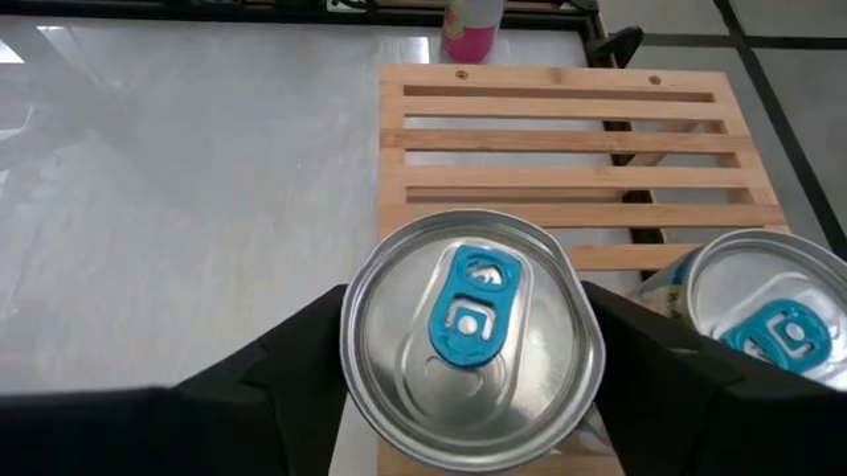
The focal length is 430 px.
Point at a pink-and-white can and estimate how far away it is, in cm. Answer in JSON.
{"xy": [463, 21], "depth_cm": 47.0}
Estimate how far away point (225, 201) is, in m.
0.439
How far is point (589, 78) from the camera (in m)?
0.307
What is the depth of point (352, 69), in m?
0.521
